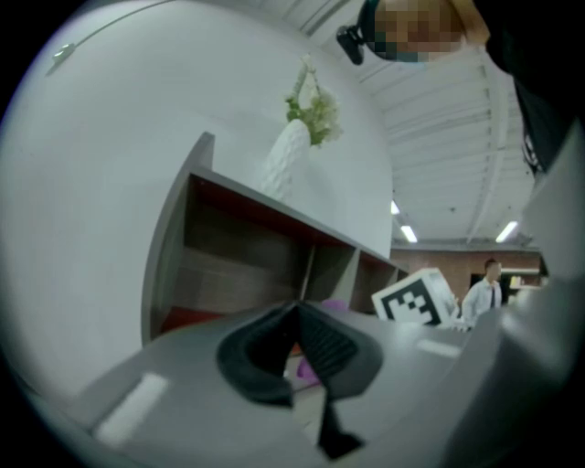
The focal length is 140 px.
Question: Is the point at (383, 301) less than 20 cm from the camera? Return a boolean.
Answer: True

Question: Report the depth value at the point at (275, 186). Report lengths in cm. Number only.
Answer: 18.9

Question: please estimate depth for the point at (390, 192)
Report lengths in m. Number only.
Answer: 0.831

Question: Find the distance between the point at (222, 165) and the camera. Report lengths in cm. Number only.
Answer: 25.7

